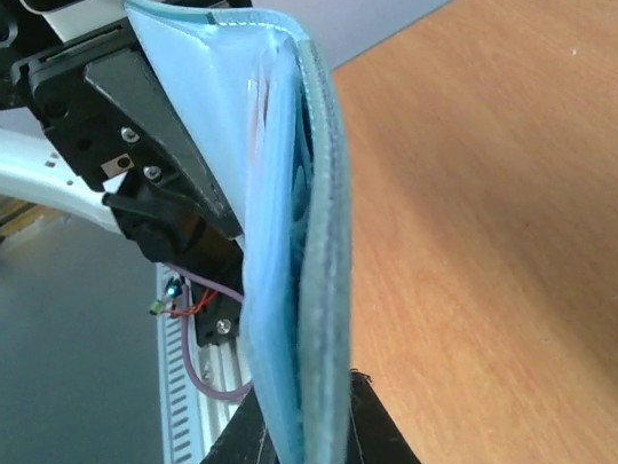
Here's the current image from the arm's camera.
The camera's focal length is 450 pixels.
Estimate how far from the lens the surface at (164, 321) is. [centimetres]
49.5 centimetres
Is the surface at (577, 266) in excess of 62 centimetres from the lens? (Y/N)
N
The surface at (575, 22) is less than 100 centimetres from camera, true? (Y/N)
Y
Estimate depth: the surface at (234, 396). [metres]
0.403 metres
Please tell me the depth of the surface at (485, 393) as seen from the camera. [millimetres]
322 millimetres
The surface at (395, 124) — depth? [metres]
0.518 metres
